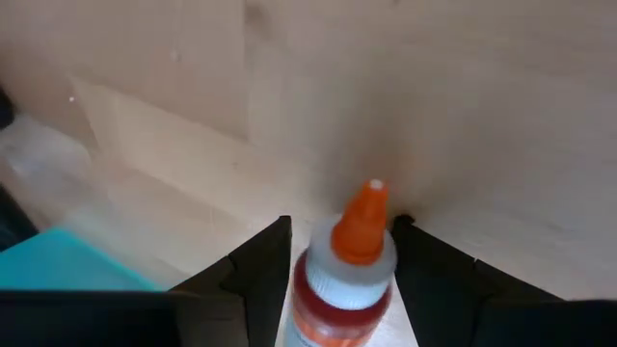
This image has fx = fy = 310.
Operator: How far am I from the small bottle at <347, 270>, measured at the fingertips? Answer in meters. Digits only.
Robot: 0.024
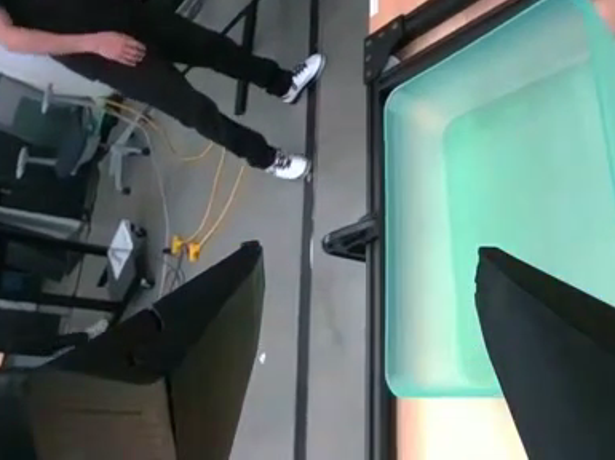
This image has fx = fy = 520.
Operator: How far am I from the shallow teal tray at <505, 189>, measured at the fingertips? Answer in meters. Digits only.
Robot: 0.336
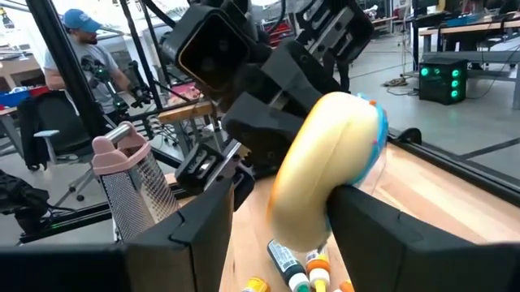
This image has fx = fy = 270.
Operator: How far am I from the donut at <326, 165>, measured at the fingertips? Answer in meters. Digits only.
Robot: 0.022
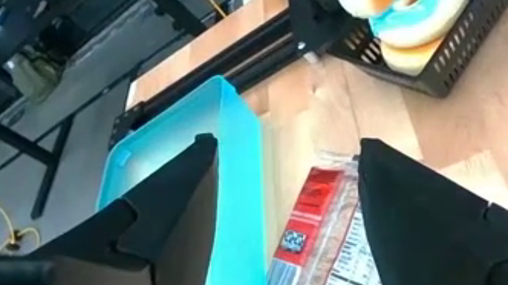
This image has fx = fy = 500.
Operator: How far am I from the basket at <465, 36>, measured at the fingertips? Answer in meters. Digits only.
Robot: 0.318
